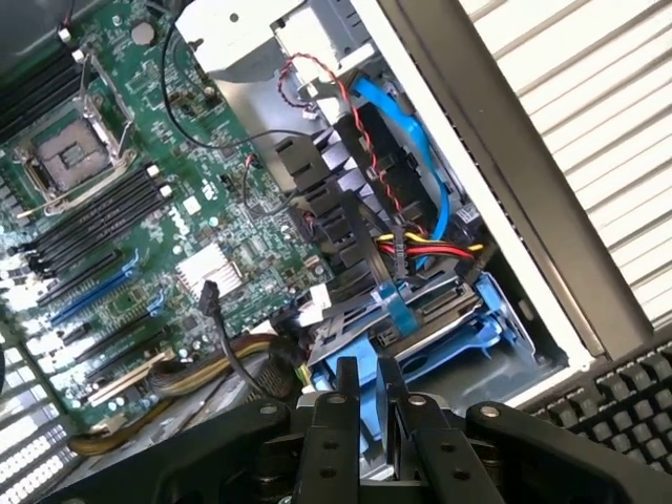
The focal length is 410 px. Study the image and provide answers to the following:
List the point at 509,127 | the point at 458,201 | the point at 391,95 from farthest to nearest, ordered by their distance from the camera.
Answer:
the point at 458,201
the point at 391,95
the point at 509,127

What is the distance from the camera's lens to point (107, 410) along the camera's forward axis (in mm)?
384

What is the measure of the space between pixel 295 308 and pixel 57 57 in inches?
12.06

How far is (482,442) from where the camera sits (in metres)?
0.098

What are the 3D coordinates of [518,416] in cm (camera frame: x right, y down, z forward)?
(4.5, 3.9, 10.1)

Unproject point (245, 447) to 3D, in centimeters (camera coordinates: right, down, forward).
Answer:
(-2.0, 4.3, 9.3)

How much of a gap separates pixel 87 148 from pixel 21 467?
0.271 m

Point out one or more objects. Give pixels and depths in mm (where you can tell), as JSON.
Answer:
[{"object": "black keyboard", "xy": [620, 408], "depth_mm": 347}, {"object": "empty CPU socket", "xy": [67, 156], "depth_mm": 370}, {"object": "motherboard", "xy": [158, 219], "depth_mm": 372}, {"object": "silver heatsink", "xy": [204, 269], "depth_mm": 367}, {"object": "blue data cable", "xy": [420, 137]}, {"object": "disk", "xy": [420, 315]}]

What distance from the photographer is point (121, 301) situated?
38.0 centimetres

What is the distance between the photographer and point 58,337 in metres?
0.384

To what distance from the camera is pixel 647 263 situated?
37.1cm

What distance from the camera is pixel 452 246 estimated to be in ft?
0.611

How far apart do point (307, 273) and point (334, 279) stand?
2.6 cm

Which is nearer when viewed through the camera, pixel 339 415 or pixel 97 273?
pixel 339 415

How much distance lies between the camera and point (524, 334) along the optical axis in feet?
0.741

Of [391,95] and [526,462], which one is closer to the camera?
[526,462]

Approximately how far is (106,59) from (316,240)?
0.247m

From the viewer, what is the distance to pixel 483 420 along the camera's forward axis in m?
0.100
